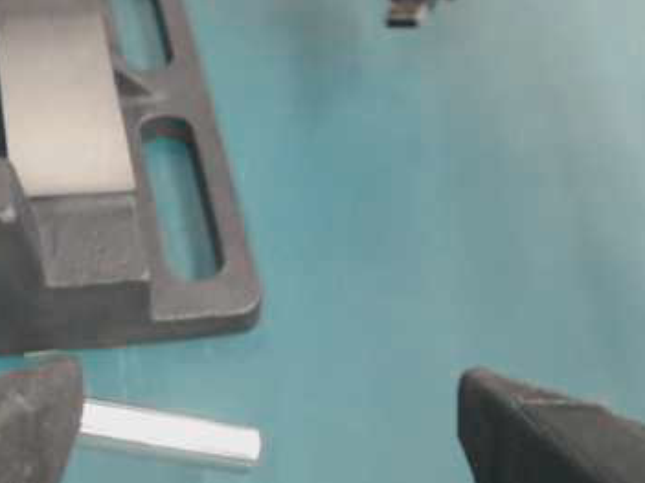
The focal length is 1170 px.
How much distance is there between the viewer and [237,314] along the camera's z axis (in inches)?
13.00

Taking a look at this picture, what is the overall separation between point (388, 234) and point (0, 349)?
126 millimetres

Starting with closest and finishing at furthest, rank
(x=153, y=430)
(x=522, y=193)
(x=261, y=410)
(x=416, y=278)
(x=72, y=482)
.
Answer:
1. (x=153, y=430)
2. (x=72, y=482)
3. (x=261, y=410)
4. (x=416, y=278)
5. (x=522, y=193)

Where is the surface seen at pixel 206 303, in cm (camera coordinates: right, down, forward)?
(-3.3, 1.8, 33.0)

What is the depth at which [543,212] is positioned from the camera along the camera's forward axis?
38.8cm

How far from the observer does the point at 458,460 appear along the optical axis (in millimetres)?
319

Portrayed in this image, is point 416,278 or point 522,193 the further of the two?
point 522,193

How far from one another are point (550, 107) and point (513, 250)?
74 mm

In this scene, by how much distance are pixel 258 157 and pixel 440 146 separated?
6.3 centimetres

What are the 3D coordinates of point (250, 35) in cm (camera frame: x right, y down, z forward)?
(-2.6, -7.4, 42.5)

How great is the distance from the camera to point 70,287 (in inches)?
11.97

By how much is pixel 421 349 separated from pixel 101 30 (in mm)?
145

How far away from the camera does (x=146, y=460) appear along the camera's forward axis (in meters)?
0.303

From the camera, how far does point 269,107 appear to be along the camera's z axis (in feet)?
1.316

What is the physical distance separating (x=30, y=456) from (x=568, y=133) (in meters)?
0.311

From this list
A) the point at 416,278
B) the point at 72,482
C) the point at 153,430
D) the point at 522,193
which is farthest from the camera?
the point at 522,193

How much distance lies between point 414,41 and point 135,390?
187 mm

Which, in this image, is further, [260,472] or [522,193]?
[522,193]

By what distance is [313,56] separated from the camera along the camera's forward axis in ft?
1.389

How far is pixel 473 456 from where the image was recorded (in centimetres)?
16.0

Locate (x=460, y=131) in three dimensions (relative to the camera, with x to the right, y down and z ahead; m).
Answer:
(0.047, -0.038, 0.408)

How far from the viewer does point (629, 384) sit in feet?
1.133

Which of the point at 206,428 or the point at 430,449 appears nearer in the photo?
the point at 206,428
